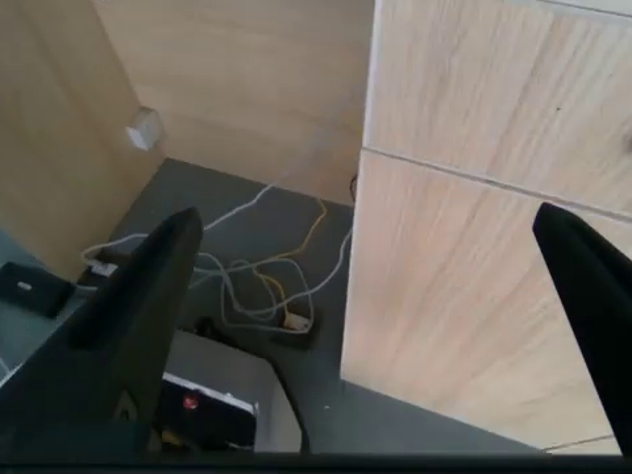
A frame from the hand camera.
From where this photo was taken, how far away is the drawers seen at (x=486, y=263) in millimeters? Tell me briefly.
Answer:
The drawers seen at (x=486, y=263) sits about 413 mm away.
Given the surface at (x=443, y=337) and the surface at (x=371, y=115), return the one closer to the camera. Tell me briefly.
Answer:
The surface at (x=371, y=115) sits closer.
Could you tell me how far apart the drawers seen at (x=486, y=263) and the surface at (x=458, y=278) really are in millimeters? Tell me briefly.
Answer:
Estimated: 43 mm.
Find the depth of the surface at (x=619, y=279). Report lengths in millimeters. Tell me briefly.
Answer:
The camera is 92 mm from the surface at (x=619, y=279).
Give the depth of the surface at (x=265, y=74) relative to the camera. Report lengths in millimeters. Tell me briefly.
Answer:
Estimated at 923 mm.
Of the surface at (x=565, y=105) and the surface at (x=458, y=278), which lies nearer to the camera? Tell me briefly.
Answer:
The surface at (x=565, y=105), by the look of it.
